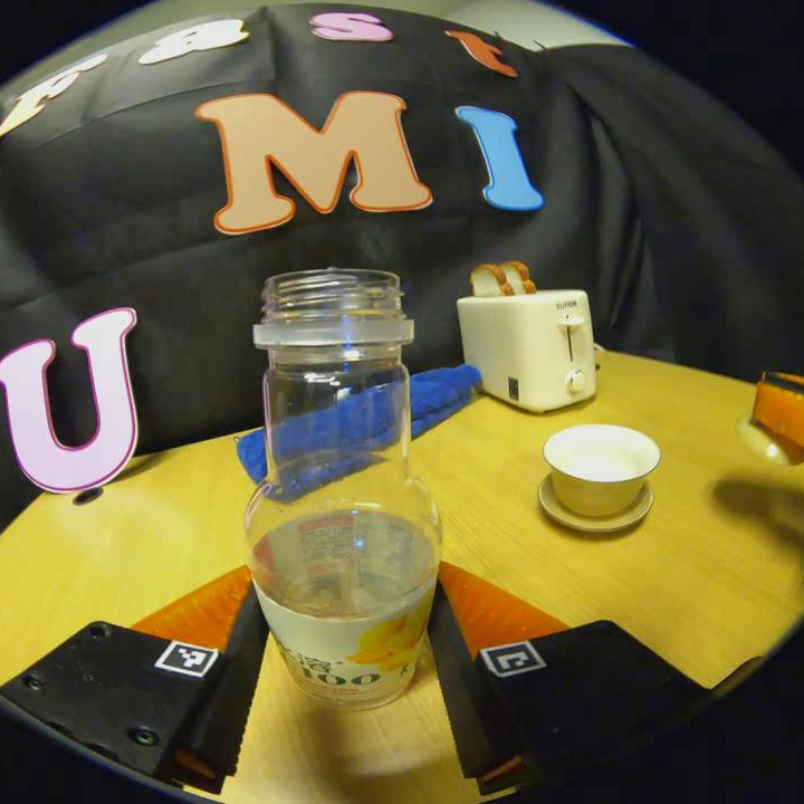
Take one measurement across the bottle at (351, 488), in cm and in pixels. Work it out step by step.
True span ≈ 4.6 cm
Edge pixels: (257, 488), (426, 488)
Apparent span = 426 - 257 = 169 px
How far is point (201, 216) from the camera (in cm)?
42.6
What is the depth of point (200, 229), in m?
0.436
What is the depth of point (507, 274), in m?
0.451
